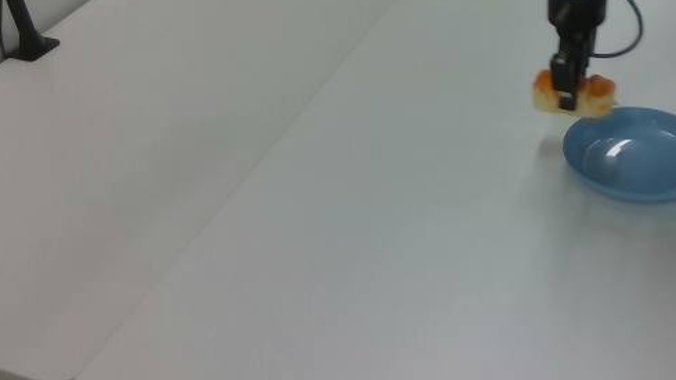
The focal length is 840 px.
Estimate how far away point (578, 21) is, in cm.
103.8
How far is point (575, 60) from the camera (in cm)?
108.5
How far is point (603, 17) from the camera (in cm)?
105.2
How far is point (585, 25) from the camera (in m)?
1.042
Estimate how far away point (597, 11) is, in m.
1.036
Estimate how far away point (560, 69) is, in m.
1.055
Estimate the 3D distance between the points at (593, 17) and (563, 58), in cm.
6.2
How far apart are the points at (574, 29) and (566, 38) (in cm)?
1.6
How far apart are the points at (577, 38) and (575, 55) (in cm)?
2.7
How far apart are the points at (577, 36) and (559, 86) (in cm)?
7.0
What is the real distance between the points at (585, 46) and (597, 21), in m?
0.040
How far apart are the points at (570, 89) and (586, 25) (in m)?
0.086
